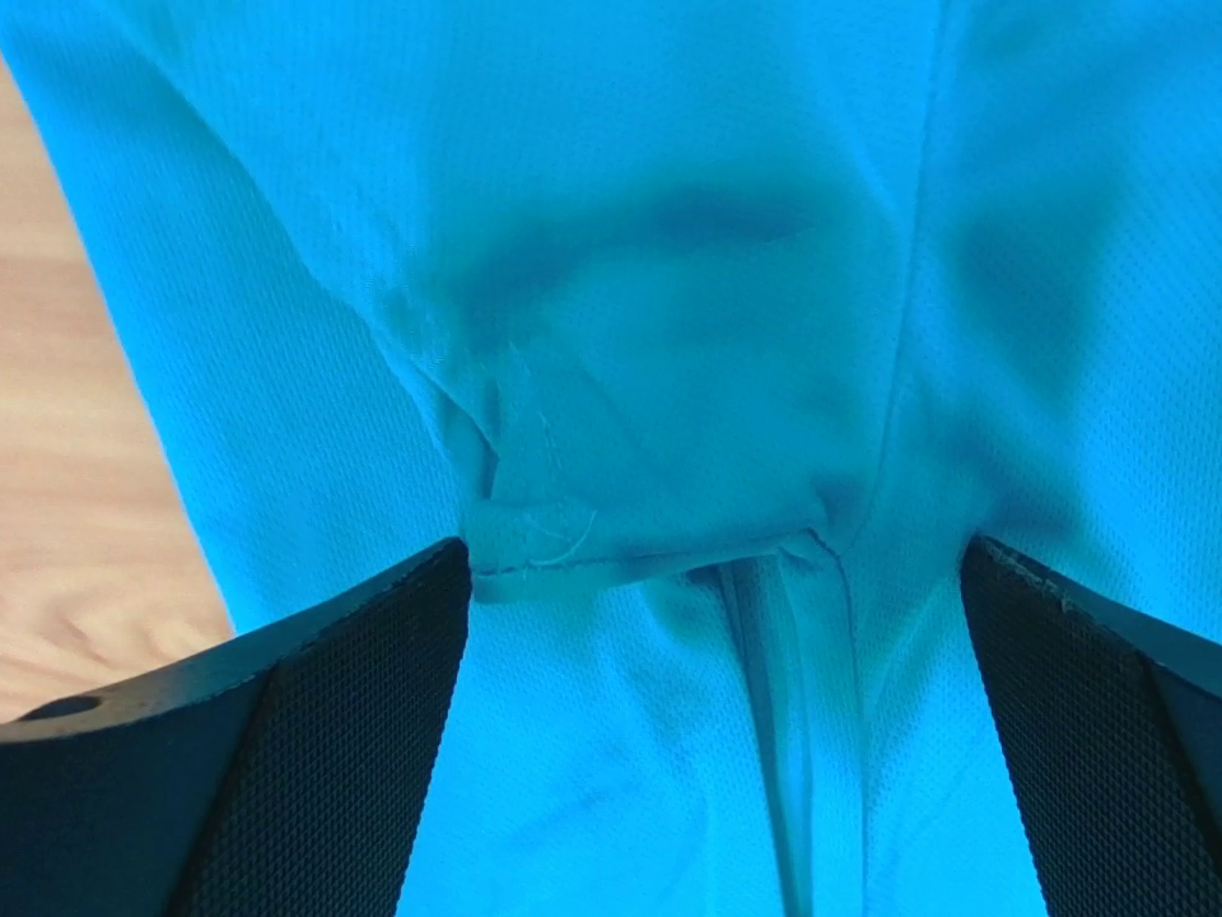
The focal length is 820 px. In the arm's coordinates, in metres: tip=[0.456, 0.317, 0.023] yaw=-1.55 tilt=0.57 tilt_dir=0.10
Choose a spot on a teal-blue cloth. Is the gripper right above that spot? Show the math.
Teal-blue cloth: pixel (703, 297)
Going straight down, the gripper lands at: (720, 550)
Error right in the image: about -0.002 m
Error up in the image: about 0.045 m
Image right, in the arm's axes = (cos(yaw), sin(yaw)) = (cos(-1.55), sin(-1.55)) = (0.021, -1.000)
Image up, in the arm's axes = (-sin(yaw), cos(yaw)) = (1.000, 0.021)
Move = error right * image right + error up * image up = -0.002 * (0.021, -1.000) + 0.045 * (1.000, 0.021) = (0.045, 0.003) m
Goal = tip + move = (0.456, 0.317) + (0.045, 0.003) = (0.501, 0.320) m
Length of the move = sqrt(0.045^2 + 0.003^2) = 0.045 m
Lined up (within 0.02 m)? 0.045 >= 0.02, so no
